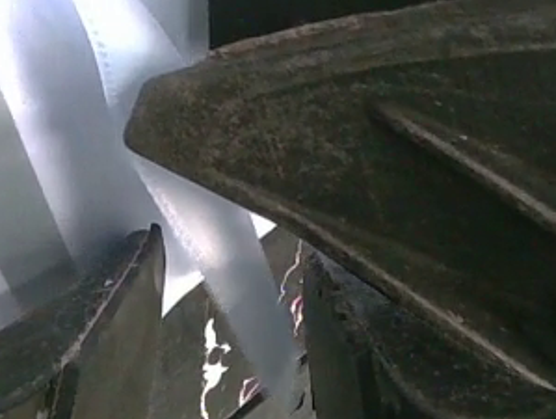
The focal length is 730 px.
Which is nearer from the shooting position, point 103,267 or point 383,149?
point 383,149

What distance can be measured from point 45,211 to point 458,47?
0.244ft

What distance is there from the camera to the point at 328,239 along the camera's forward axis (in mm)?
102

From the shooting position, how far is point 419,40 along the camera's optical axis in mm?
86

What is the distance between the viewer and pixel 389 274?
0.104m

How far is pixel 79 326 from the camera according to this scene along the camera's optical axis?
0.306 ft

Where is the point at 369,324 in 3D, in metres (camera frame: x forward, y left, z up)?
(0.097, -0.012, -0.015)

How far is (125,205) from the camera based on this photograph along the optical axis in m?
0.139

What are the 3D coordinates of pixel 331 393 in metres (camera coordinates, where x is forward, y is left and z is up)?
(0.102, -0.007, -0.025)

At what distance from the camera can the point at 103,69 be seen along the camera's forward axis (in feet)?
0.386

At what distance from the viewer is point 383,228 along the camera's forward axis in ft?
0.339

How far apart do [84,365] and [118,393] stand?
0.065ft

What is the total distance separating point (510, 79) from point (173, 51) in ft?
0.198

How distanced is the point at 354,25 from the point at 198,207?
51 millimetres

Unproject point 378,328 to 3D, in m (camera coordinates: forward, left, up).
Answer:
(0.096, -0.013, -0.015)

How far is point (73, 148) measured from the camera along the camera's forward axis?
0.122m

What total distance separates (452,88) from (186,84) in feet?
0.110

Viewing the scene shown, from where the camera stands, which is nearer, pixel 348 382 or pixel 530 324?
pixel 348 382

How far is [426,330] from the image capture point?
9.8 centimetres

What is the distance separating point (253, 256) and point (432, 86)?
72mm
